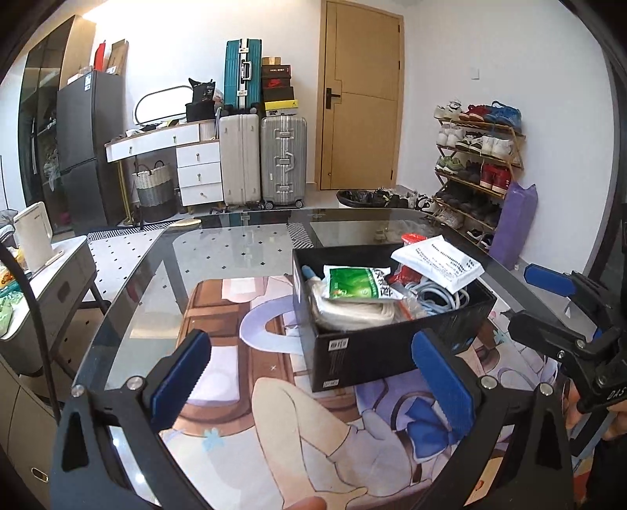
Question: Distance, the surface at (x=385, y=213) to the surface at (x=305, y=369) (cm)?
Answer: About 49.5 cm.

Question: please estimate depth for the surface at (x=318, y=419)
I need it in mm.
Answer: About 159 mm.

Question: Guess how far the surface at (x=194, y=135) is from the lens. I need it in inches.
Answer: About 56.4 in.

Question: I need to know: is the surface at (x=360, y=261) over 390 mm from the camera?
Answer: No.

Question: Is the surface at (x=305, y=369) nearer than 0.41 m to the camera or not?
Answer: Yes.

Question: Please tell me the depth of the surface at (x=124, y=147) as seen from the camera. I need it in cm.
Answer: About 127.3 cm.

